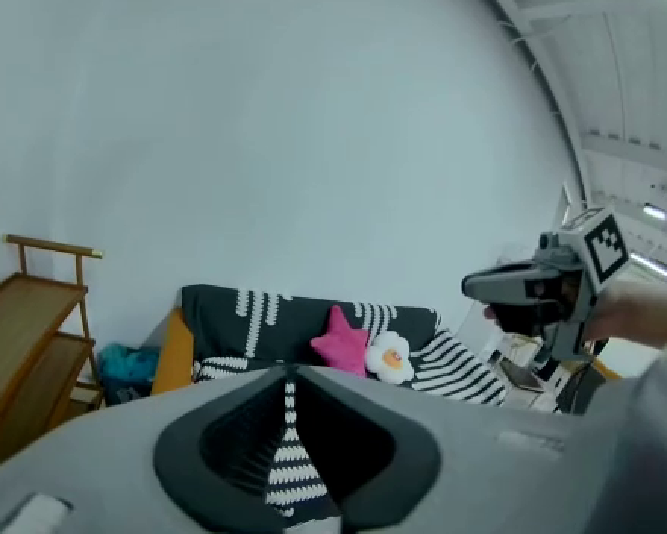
Question: What's the depth to the spot at (449, 322) (inches)? Digits only.
Answer: 72.5

Question: What's farther from the viewpoint: the spot at (319, 234) or the spot at (135, 238)?
Answer: spot at (319, 234)

Question: Relative to the camera, is the spot at (381, 258) farther off than the spot at (144, 339)? Answer yes or no.
Answer: Yes.

Question: What's the depth to the spot at (461, 117) (inches)? Digits only.
Answer: 43.3

Question: The spot at (338, 296) is how far from the camera (inches)? Digits only.
Answer: 46.5

Question: So how far is the spot at (135, 238) from the spot at (319, 234) (inches)? Digits only.
Answer: 29.2

